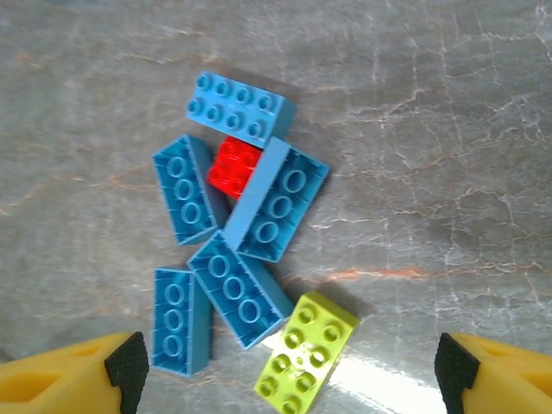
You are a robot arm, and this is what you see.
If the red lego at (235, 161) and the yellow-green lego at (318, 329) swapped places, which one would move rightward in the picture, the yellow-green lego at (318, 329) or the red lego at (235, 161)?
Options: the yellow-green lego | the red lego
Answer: the red lego
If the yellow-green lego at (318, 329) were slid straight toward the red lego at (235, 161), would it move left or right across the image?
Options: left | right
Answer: left
